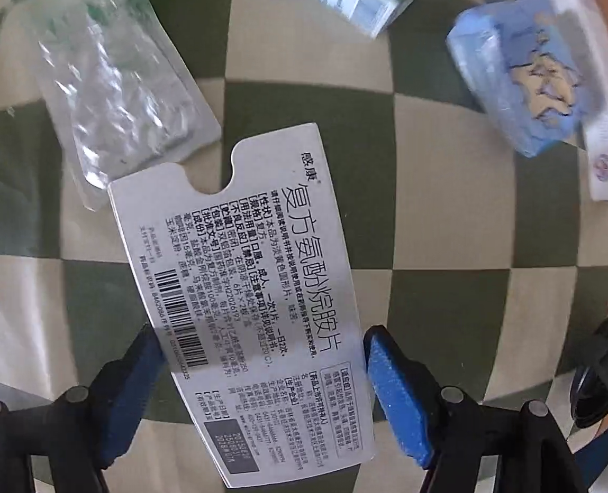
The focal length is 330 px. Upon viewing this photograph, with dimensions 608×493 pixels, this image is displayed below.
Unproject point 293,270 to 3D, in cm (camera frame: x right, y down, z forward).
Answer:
(-0.4, 0.8, 11.0)

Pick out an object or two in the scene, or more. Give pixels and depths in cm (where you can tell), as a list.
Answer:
- flat white medicine card (251, 300): 10.9 cm
- blue tissue pack (525, 74)
- silver blister pack (123, 78)

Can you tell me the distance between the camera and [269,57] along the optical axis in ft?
0.537

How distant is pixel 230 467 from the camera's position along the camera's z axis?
123 millimetres

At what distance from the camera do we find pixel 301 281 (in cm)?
11.1

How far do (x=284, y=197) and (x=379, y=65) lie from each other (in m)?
0.129

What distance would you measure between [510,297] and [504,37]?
17.7 cm

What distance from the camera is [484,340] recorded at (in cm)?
20.4

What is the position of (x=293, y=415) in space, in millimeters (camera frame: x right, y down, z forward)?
(-2, 70, 121)

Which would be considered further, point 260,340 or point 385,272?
point 385,272

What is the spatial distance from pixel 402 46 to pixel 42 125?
0.786ft

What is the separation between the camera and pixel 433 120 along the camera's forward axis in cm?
18.1

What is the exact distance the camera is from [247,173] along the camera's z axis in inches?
4.03

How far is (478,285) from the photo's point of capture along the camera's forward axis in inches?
7.77

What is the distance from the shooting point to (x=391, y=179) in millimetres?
180

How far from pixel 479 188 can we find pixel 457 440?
0.173 meters

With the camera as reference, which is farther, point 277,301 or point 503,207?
point 503,207

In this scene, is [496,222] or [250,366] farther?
[496,222]
